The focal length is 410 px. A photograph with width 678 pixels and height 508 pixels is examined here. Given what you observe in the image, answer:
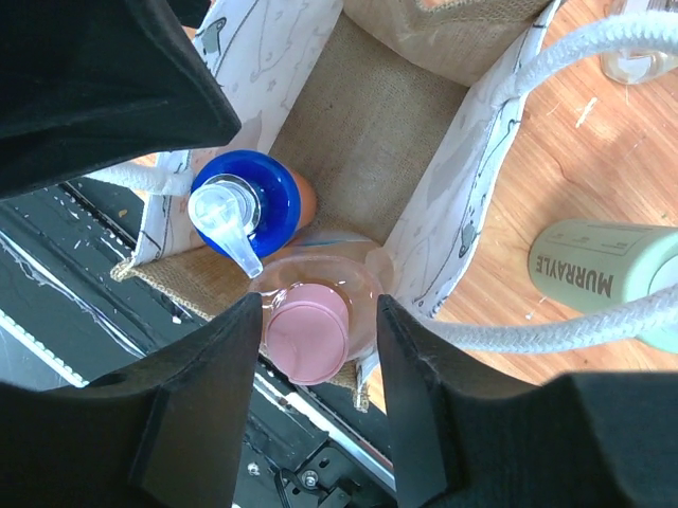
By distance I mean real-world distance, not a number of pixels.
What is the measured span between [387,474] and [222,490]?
314mm

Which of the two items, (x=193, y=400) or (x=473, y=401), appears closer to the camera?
(x=473, y=401)

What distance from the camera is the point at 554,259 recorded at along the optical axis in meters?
0.30

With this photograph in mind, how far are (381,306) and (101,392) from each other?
8.6cm

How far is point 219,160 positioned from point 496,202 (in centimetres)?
22.9

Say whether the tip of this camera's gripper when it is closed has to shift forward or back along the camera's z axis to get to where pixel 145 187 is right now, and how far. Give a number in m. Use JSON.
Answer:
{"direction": "forward", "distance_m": 0.027}

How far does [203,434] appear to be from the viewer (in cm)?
8.3

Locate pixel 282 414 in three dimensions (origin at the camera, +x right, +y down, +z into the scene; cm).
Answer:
(-4.7, 14.4, 36.1)

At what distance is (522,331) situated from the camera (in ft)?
0.46

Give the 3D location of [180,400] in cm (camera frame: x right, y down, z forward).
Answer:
(-2.7, 2.6, 7.1)

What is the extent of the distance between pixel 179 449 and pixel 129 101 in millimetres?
79

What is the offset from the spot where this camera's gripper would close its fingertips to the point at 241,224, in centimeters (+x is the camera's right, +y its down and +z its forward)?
(-3.1, -3.0, 1.4)

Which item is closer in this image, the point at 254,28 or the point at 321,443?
the point at 254,28

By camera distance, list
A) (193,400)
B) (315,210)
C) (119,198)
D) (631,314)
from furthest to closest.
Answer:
(119,198), (315,210), (631,314), (193,400)

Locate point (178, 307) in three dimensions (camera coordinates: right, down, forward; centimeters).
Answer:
(-13.5, 4.8, 35.2)

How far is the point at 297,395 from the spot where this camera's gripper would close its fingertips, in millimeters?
238

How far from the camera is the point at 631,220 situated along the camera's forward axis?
33.3cm

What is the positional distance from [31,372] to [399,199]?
0.35 m

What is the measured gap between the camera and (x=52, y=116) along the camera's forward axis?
87mm

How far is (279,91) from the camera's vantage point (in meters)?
0.28

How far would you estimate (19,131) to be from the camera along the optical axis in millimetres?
83

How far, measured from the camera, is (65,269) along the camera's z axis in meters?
0.35

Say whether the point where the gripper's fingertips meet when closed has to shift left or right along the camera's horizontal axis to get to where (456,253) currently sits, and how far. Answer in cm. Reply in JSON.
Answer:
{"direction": "right", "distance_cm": 6.5}

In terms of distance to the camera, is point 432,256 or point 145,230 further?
point 432,256

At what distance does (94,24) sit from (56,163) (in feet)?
0.14

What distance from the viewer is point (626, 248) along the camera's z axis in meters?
0.23

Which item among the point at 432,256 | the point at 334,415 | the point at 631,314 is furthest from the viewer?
the point at 334,415
